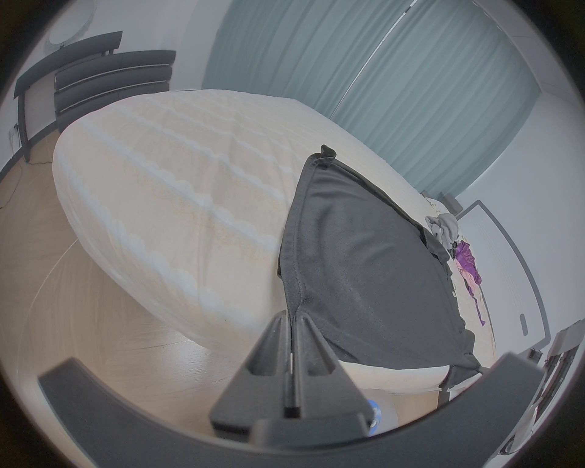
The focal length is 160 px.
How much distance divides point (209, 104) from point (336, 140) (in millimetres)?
519

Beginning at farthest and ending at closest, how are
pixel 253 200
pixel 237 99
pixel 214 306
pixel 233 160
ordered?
1. pixel 237 99
2. pixel 233 160
3. pixel 253 200
4. pixel 214 306

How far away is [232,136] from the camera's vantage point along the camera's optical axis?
25.2cm

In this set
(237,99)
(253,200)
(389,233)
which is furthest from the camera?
(237,99)

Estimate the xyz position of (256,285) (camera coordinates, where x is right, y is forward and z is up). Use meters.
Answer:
(-0.031, 0.134, -0.045)

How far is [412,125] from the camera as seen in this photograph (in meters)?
1.085

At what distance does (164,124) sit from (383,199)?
516 mm

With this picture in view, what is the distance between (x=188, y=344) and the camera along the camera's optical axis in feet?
1.135

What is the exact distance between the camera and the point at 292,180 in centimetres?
25.1

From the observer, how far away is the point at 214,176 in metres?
0.177

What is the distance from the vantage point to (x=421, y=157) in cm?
124.2

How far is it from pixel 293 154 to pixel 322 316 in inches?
11.99

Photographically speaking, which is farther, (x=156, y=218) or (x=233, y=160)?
(x=233, y=160)

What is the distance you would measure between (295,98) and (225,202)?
170.9 centimetres

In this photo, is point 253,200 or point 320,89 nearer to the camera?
point 253,200

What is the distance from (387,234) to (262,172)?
0.254 metres

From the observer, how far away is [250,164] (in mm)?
226

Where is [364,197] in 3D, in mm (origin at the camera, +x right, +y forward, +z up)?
(163, 333, 83)

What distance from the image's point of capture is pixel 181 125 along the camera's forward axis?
207 mm

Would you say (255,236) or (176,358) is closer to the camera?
(255,236)

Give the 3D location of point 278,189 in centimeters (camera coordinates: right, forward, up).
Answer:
(-1.8, 22.1, 6.4)

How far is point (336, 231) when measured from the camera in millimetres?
211

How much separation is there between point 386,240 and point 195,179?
1.020 ft
